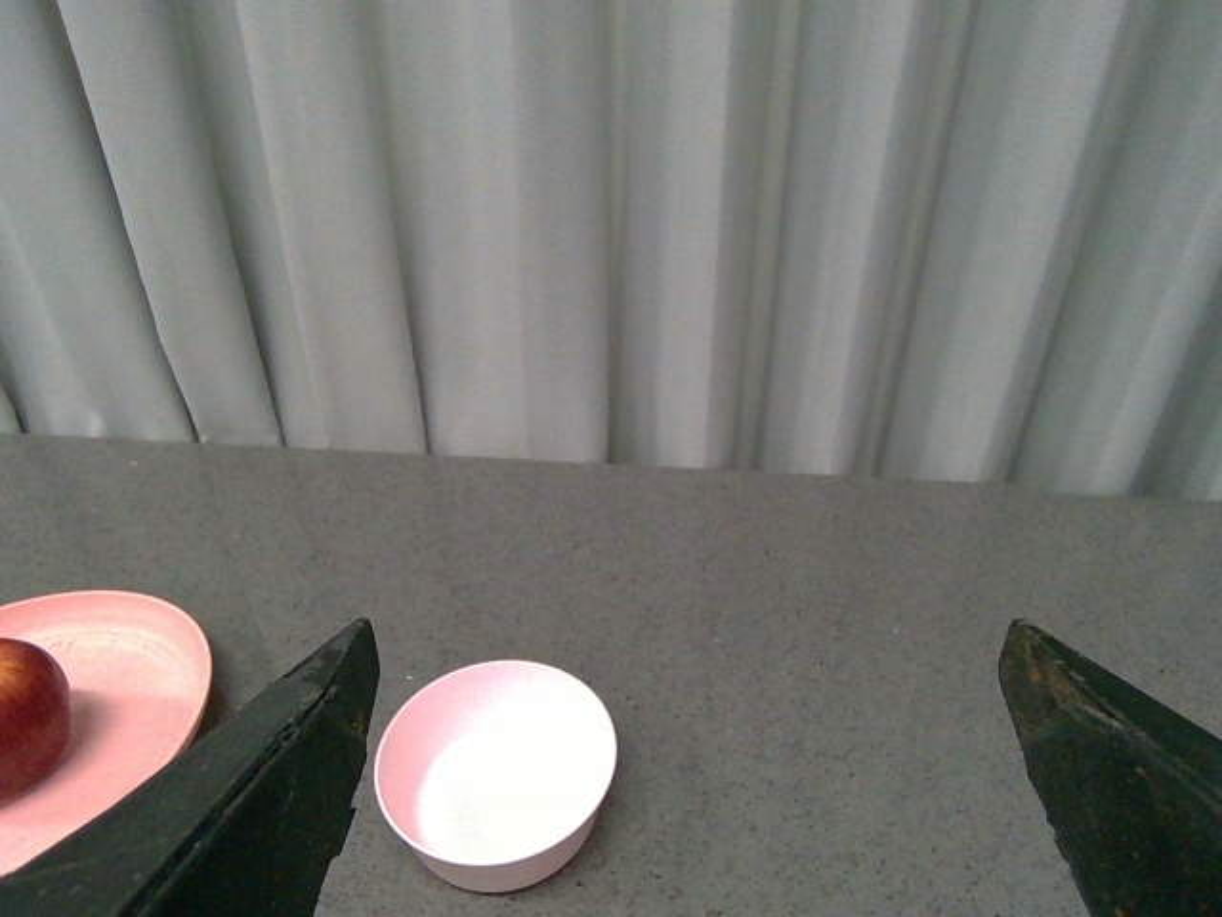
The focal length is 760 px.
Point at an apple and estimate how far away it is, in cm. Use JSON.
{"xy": [29, 717], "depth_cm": 39.3}
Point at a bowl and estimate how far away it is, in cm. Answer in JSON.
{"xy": [495, 772], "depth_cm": 43.1}
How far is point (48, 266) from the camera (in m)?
0.648
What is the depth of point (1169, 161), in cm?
58.1
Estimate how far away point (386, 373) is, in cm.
69.0
